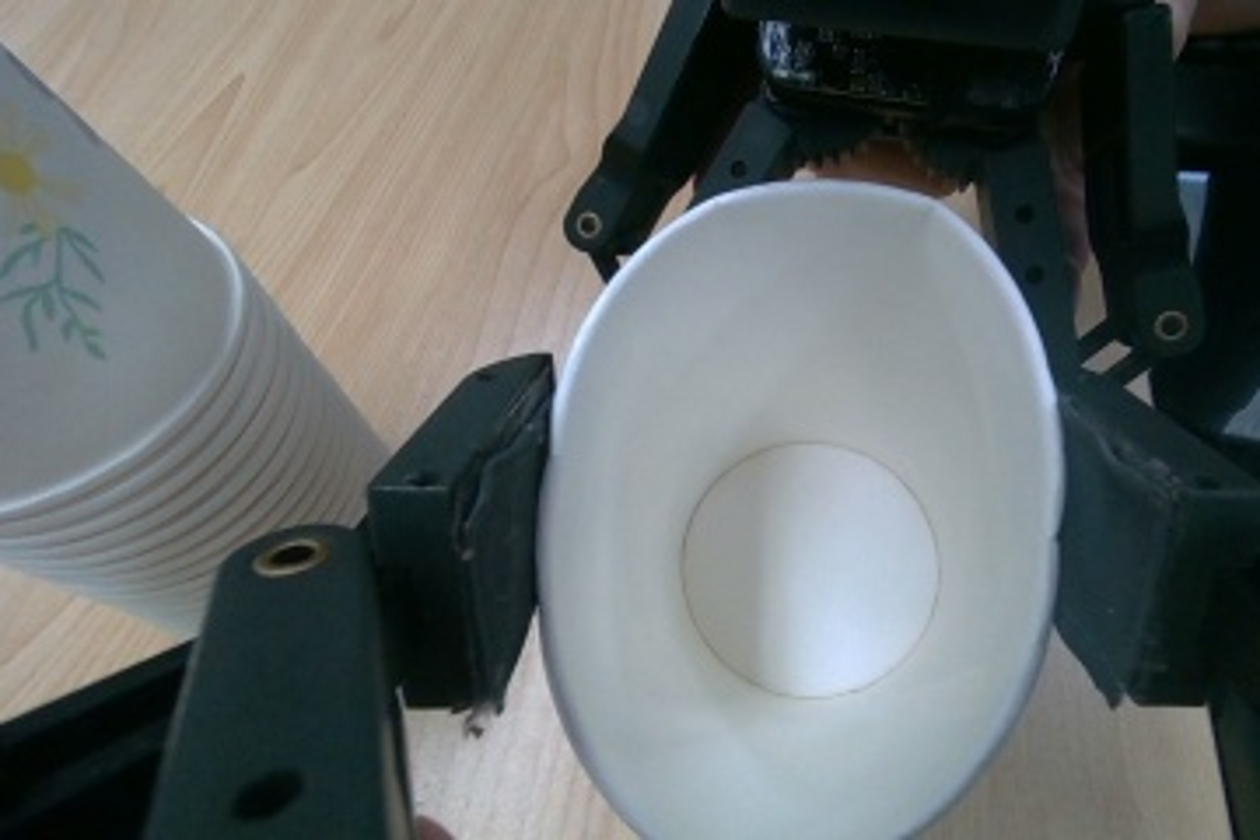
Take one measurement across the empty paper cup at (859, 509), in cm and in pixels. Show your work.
Actual size ≈ 6.3 cm
Edges: (544, 509), (1058, 509)
Size in pixels = 1058 - 544 = 514 px
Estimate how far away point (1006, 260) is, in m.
0.130
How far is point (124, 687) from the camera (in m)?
0.066
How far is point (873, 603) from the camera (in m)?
0.122
